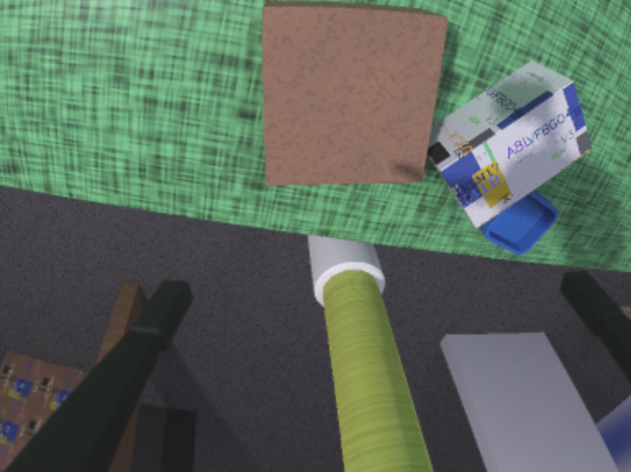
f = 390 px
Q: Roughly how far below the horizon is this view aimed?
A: 52°.
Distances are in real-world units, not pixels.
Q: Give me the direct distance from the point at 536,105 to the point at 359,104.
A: 16 cm.
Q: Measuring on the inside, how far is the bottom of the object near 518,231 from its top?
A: 2 cm.
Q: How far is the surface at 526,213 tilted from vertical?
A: 90°.
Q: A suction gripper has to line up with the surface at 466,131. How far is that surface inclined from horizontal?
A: 90°.
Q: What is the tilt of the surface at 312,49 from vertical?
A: 90°.
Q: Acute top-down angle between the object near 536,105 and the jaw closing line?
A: 35°.
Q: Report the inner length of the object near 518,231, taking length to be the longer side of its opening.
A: 8 cm.
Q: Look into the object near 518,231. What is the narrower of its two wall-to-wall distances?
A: 7 cm.
